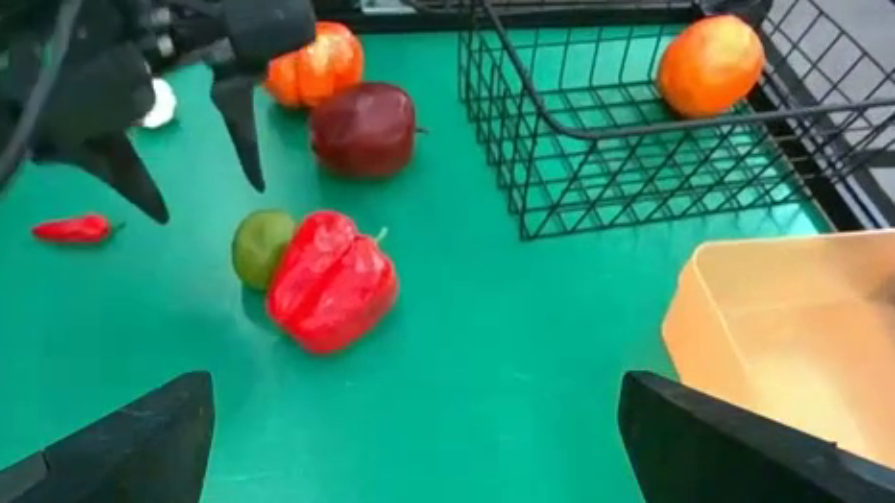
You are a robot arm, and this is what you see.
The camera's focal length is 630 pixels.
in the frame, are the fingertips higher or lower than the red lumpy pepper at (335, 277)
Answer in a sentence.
In the frame, the fingertips appear lower than the red lumpy pepper at (335, 277).
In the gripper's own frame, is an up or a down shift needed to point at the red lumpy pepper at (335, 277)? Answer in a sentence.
To aim directly at the red lumpy pepper at (335, 277), the end effector must shift, in its own frame, down.
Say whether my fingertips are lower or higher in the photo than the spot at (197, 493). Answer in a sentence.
In the photo, the fingertips appear higher than the spot at (197, 493).
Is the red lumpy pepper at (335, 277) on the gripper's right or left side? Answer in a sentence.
Relative to the end effector, the red lumpy pepper at (335, 277) falls on the left.
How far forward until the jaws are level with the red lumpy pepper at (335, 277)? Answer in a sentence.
The gripper's remaining advance to be level with the red lumpy pepper at (335, 277) is 0.238 metres.
